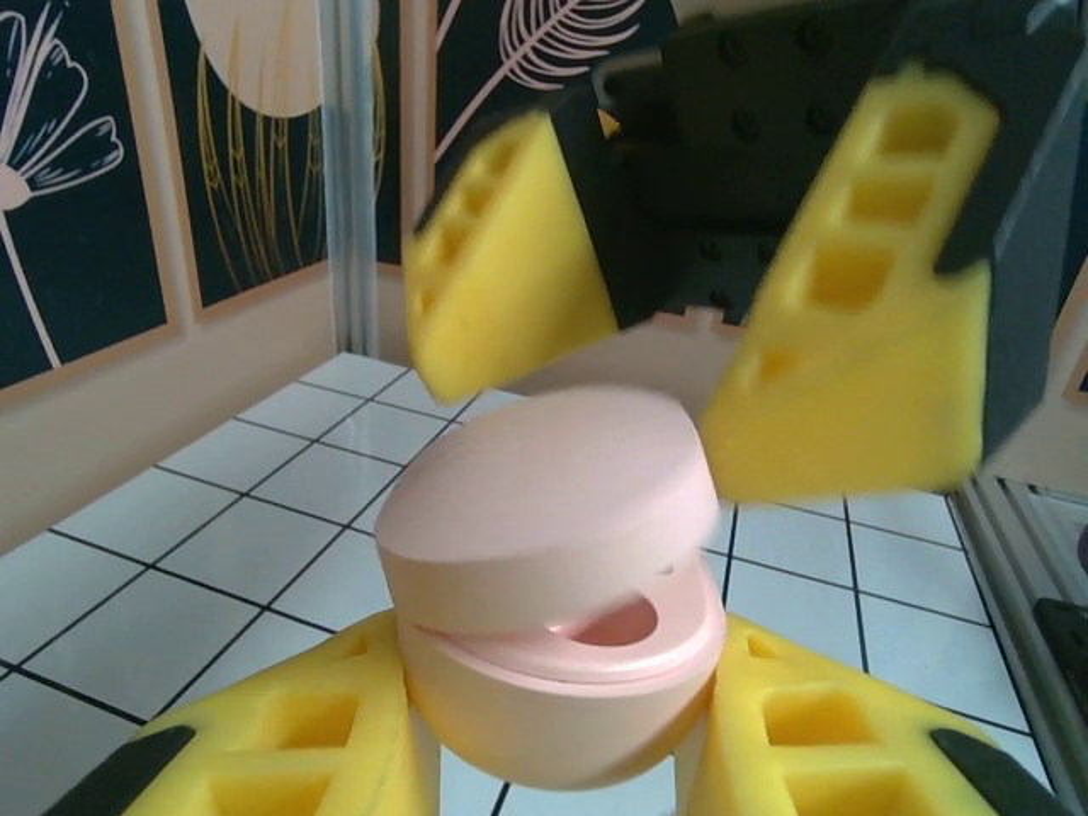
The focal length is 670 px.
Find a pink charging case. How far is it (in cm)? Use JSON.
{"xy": [541, 534], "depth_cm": 6.7}
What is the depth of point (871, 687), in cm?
6.9
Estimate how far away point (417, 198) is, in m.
0.787
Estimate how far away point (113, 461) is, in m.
0.573
